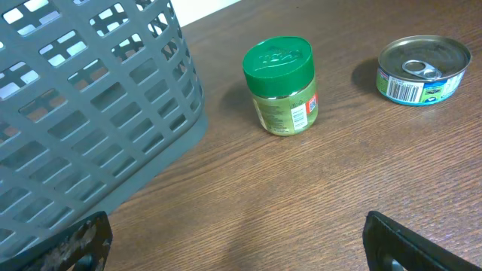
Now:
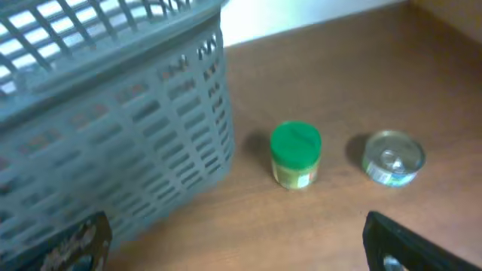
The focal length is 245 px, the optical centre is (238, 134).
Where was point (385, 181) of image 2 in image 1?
[416, 98]
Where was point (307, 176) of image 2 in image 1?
[303, 109]
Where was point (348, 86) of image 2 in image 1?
[343, 17]
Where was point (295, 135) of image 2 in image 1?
[274, 52]
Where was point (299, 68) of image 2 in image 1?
[282, 16]
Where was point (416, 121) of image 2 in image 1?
[440, 29]
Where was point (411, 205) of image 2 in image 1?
[462, 122]
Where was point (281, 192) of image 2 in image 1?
[273, 142]
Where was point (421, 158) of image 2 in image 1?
[463, 55]
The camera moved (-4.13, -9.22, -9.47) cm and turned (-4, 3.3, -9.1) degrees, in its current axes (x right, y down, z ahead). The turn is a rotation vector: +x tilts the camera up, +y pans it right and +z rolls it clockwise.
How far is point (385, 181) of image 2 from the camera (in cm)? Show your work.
Match in image 1: (416, 98)
Lens distortion: small
With the camera's turn undone = (416, 98) rotated by (4, -3.3, 9.1) degrees = (401, 109)
Parallax in y = 109 - 181 = -72 px
Pixels from centre = 109 - 134 = -25 px
Depth = (focal length * move down - pixels from centre * move ahead) / parallax = (245 * (-9.22) - (-25) * (-9.47)) / (-72) = (-2258.9 - 236.75) / (-72) = -2495.65 / (-72) = 34.7 cm
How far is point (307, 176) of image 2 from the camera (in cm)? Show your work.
Match in image 1: (303, 109)
Lens distortion: small
With the camera's turn undone = (303, 109) rotated by (4, -3.3, 9.1) degrees = (293, 102)
Parallax in y = 102 - 176 = -74 px
Pixels from centre = 102 - 134 = -32 px
Depth = (focal length * move down - pixels from centre * move ahead) / parallax = (245 * (-9.22) - (-32) * (-9.47)) / (-74) = (-2258.9 - 303.04) / (-74) = -2561.94 / (-74) = 34.6 cm
